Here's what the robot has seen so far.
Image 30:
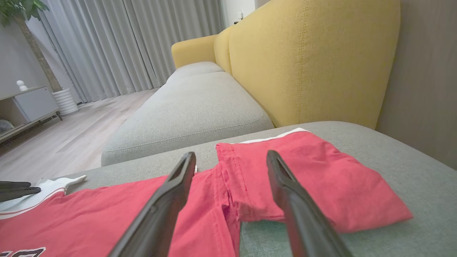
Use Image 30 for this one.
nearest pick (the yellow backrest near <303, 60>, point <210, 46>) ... The yellow backrest near <303, 60>
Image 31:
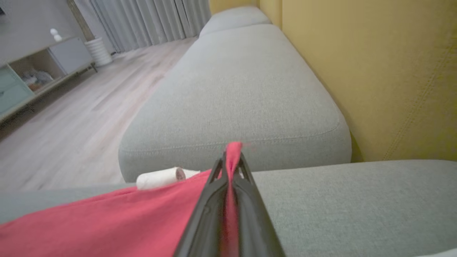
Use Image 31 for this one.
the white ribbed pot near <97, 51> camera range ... 2469 mm
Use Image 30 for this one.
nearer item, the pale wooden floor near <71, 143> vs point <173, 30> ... The pale wooden floor near <71, 143>
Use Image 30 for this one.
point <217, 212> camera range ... 173 mm
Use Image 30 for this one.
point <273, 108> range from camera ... 617 mm
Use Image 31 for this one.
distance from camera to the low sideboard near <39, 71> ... 1837 mm
